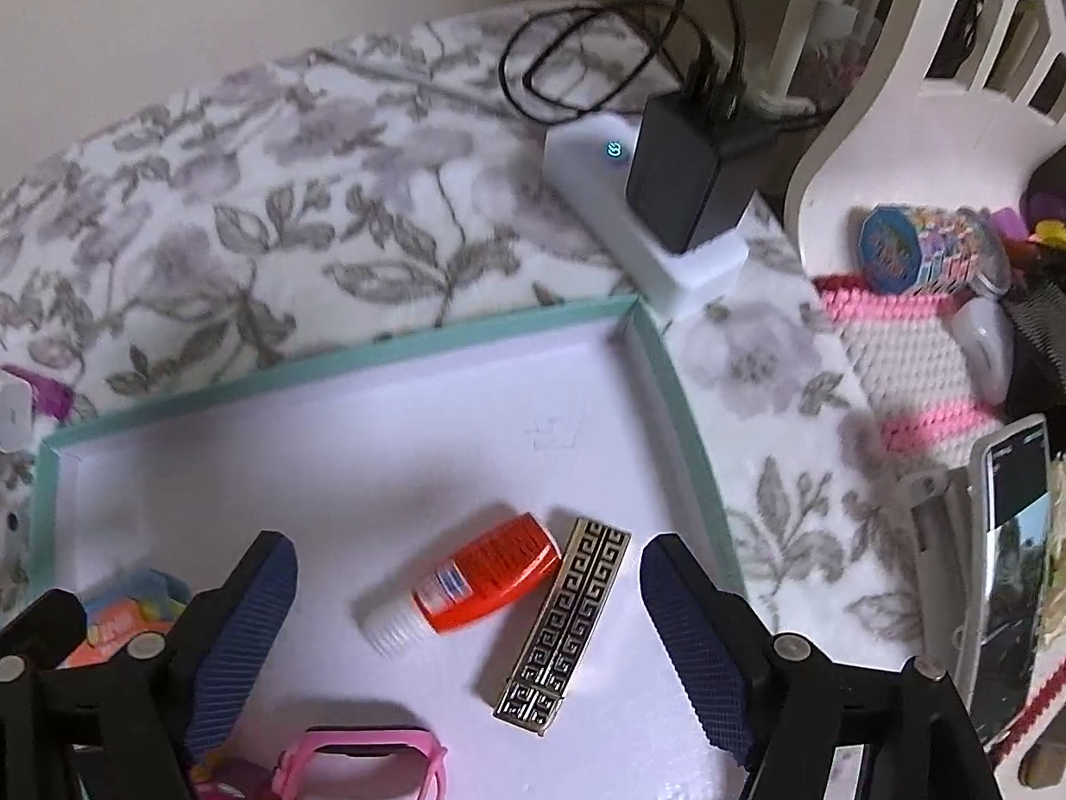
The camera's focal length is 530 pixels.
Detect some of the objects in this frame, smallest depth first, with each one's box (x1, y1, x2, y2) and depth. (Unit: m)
- patterned metal lighter: [494, 517, 630, 735], 0.161 m
- black power adapter: [626, 90, 778, 254], 0.172 m
- red glue bottle: [360, 513, 560, 656], 0.175 m
- white power strip: [544, 113, 747, 319], 0.242 m

